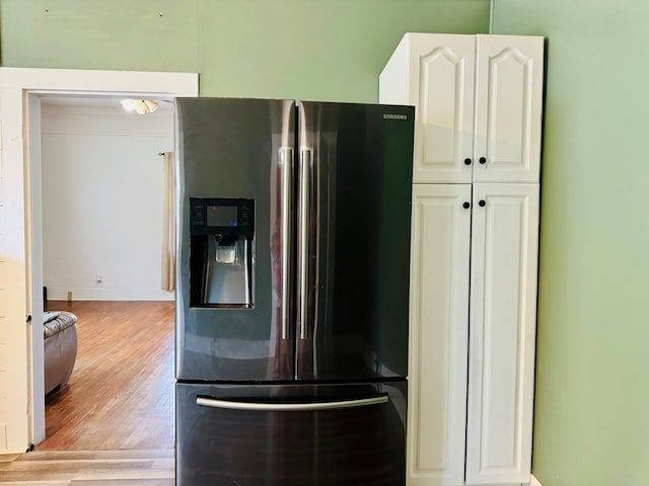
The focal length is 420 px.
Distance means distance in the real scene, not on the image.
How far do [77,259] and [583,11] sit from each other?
22.0 ft

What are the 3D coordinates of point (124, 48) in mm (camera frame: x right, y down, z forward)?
(-1033, -1007, 2188)

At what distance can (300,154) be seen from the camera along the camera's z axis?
58.8 inches

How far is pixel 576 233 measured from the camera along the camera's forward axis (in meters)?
1.59

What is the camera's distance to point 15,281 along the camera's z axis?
2232mm

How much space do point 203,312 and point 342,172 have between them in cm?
70

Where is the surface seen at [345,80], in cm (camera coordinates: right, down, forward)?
(11, -86, 223)

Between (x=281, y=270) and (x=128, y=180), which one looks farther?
(x=128, y=180)

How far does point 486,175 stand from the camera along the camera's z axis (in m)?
1.79

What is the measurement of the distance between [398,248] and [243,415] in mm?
815

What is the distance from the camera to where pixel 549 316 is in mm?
1767

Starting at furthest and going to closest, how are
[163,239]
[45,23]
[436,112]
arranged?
[163,239], [45,23], [436,112]

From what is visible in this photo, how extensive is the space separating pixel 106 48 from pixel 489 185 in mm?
2008

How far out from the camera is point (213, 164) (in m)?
1.47

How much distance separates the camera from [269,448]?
59.5 inches

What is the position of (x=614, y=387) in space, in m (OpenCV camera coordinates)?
(0.96, 0.48, 1.41)

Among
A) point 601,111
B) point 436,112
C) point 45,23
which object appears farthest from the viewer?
point 45,23

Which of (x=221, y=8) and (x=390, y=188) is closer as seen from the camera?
(x=390, y=188)

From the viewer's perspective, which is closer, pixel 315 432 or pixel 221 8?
pixel 315 432

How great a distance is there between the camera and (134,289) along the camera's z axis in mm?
6383

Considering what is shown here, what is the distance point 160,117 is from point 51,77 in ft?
14.1

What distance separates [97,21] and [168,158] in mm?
4189

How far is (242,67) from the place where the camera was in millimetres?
2205
